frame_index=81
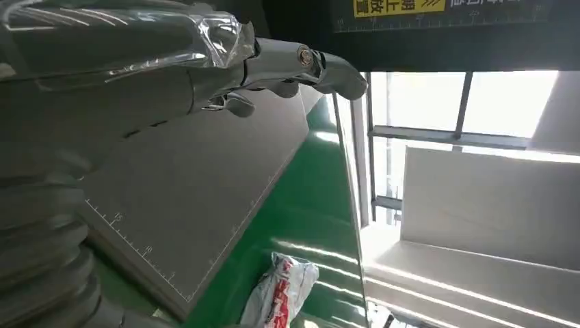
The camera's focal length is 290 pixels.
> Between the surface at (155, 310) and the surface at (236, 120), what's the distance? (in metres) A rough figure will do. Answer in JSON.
{"answer_m": 0.23}
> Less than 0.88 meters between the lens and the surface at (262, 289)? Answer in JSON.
{"answer": true}
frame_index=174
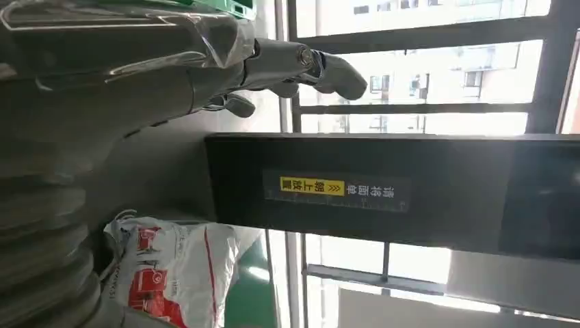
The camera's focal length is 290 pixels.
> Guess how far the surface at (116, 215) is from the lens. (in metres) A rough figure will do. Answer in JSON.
{"answer_m": 0.30}
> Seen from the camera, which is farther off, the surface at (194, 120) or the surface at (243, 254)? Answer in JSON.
{"answer": "surface at (243, 254)"}
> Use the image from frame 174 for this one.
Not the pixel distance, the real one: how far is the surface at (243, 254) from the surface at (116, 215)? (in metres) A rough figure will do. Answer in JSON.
{"answer_m": 0.40}
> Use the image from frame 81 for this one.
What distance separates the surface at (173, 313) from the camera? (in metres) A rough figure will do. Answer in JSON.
{"answer_m": 0.29}
